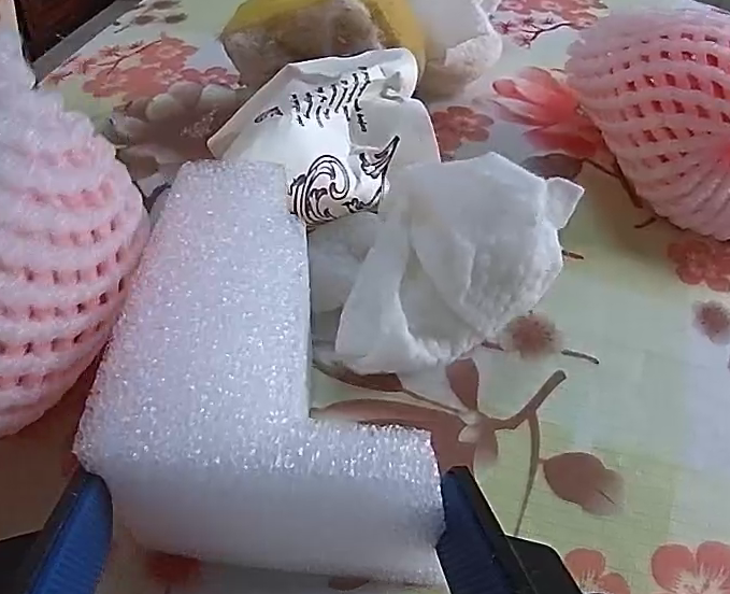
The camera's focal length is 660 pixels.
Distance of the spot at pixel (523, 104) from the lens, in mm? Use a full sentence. The spot at pixel (523, 104) has a depth from the camera of 269 mm.
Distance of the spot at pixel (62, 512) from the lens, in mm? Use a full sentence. The spot at pixel (62, 512) has a depth from the camera of 94 mm.
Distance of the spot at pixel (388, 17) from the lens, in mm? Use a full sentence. The spot at pixel (388, 17) has a depth from the camera of 210 mm.
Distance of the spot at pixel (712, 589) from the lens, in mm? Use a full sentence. The spot at pixel (712, 589) has a depth from the camera of 134 mm.
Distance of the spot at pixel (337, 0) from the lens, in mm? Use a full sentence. The spot at pixel (337, 0) has a depth from the camera of 205 mm.
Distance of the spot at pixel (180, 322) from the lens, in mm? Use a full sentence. The spot at pixel (180, 322) has a depth from the camera of 122 mm.
